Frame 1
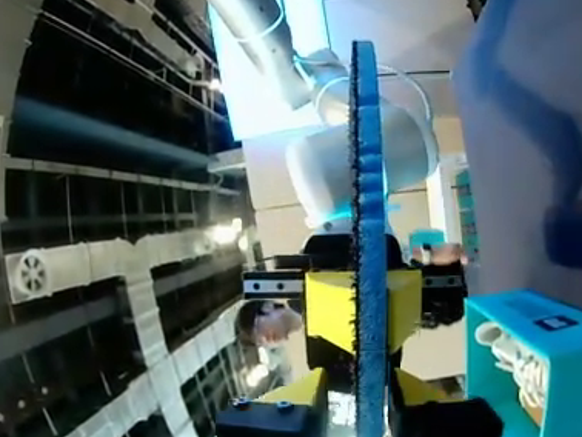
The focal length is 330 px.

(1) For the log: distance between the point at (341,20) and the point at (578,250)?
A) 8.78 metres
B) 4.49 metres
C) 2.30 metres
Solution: C) 2.30 metres
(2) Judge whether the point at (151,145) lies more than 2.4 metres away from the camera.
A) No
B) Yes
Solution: B) Yes
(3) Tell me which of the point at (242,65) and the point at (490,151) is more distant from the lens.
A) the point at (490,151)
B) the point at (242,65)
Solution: B) the point at (242,65)
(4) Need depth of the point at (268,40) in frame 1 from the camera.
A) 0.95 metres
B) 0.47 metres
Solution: B) 0.47 metres
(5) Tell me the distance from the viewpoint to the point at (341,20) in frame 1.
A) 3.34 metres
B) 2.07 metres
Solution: B) 2.07 metres
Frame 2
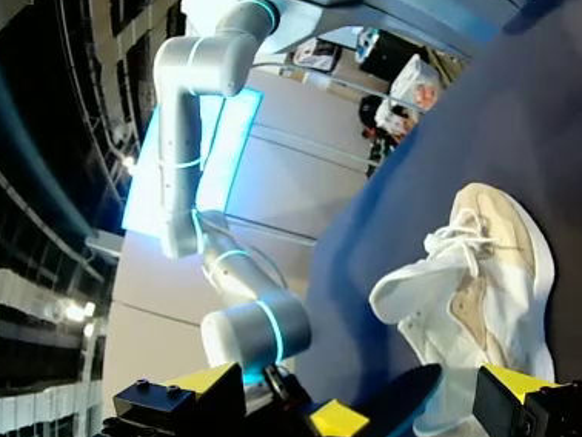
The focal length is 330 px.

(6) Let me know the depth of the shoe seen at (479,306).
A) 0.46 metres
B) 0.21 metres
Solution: B) 0.21 metres
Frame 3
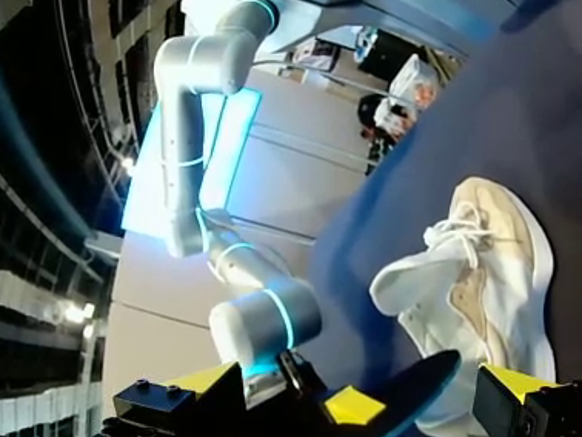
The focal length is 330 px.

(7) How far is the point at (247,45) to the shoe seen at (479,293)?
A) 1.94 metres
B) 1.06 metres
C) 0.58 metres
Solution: C) 0.58 metres
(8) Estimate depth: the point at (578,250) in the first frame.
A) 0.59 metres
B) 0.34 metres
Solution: B) 0.34 metres
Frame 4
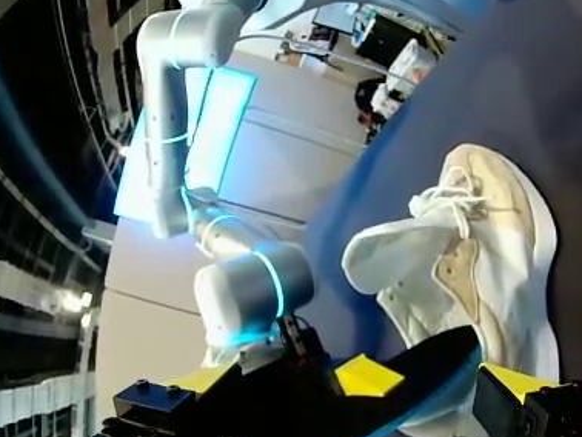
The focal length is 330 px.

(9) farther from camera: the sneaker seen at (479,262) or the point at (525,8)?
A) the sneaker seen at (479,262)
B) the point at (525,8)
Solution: B) the point at (525,8)
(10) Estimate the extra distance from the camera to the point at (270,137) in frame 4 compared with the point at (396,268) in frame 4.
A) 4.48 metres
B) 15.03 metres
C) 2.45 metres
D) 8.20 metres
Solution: C) 2.45 metres
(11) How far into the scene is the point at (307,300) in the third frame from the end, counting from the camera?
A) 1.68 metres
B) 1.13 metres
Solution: B) 1.13 metres
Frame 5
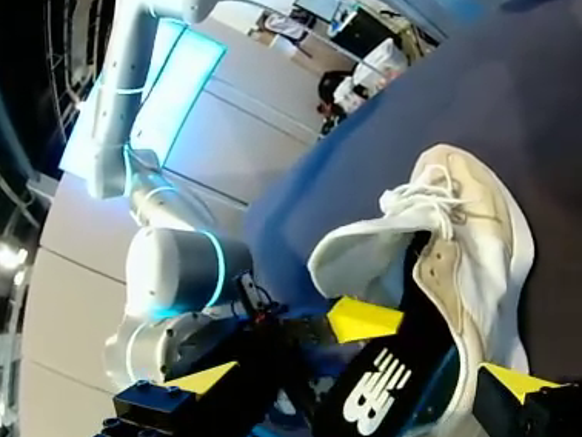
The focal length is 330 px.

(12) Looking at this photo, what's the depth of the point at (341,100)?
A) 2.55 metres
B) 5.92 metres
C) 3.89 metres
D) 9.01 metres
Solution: A) 2.55 metres
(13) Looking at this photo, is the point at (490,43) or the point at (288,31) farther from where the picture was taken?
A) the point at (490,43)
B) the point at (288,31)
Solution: B) the point at (288,31)
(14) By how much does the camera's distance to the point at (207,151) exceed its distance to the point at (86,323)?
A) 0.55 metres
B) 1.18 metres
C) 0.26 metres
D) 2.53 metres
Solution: A) 0.55 metres
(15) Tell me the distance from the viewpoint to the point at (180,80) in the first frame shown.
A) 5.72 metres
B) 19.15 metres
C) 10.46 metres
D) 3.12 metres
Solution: A) 5.72 metres
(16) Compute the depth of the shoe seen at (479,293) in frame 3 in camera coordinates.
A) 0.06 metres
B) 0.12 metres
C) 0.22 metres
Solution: C) 0.22 metres
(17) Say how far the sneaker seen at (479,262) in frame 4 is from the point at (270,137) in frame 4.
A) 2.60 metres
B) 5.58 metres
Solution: A) 2.60 metres
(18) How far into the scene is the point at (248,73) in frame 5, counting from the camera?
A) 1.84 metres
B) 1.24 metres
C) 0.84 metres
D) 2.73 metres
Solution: D) 2.73 metres
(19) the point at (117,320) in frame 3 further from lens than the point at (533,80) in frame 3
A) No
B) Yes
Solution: B) Yes
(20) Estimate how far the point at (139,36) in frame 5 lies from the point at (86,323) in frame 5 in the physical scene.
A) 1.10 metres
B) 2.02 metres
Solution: B) 2.02 metres
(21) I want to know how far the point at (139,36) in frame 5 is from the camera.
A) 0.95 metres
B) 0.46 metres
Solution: B) 0.46 metres
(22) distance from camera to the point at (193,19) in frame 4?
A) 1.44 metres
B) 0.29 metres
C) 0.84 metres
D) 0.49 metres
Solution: D) 0.49 metres
